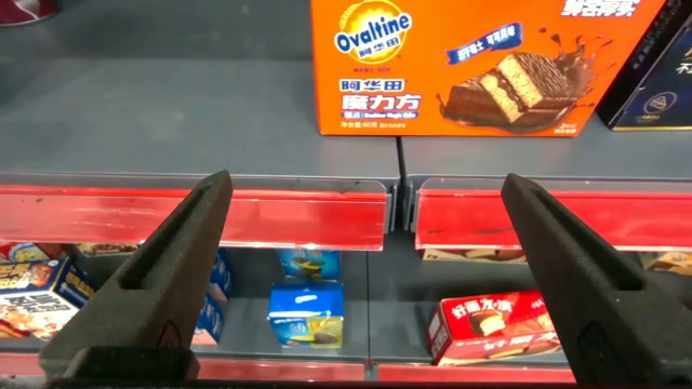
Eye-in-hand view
Question: Please compute the straight-line distance between the spot at 549,126 and the spot at 566,193.
A. 18.5 cm B. 2.4 cm C. 4.7 cm D. 9.4 cm
Answer: C

Question: Find the depth of the spot at 566,193.
A. 12.2 cm B. 20.8 cm
Answer: B

Question: what depth is the spot at 526,271 at
A. 60.8 cm B. 33.6 cm
Answer: A

Question: Please compare the spot at 51,148 and the spot at 535,255 and say which is nearer to the camera.
A. the spot at 535,255 B. the spot at 51,148
Answer: A

